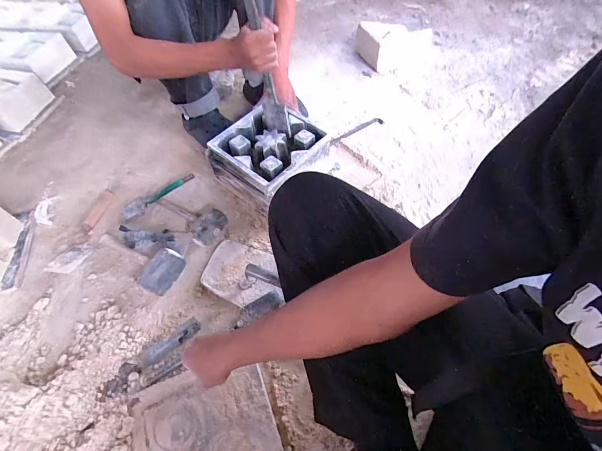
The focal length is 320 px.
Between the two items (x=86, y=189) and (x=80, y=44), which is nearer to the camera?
(x=86, y=189)

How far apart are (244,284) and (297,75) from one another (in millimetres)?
723

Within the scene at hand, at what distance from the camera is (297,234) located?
0.396 metres

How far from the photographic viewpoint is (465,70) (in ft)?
3.608

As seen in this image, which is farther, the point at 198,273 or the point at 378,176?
the point at 378,176

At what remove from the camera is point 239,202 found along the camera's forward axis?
0.835 m

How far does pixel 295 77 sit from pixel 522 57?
0.795m

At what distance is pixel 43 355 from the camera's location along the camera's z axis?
0.674m

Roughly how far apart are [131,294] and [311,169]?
513mm

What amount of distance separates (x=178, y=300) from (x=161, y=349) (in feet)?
0.368

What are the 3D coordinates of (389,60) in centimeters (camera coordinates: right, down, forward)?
(30.2, -56.2, 108.0)

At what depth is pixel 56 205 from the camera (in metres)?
0.886

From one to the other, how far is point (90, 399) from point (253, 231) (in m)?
0.460

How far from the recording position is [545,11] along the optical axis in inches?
51.15

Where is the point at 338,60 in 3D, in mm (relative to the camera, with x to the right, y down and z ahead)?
(133, -578, 1111)

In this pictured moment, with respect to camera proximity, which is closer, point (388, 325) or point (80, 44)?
point (388, 325)

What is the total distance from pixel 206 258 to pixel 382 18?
1234 mm

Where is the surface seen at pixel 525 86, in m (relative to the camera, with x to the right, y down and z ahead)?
(0.718, -0.444, 1.012)

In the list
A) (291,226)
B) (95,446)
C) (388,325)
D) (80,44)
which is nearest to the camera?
(388,325)

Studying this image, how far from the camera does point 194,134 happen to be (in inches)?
36.60

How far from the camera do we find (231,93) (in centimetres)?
100.1

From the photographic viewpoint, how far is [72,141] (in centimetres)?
102.8

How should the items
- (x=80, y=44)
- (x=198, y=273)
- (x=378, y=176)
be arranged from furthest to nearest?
(x=80, y=44) → (x=378, y=176) → (x=198, y=273)
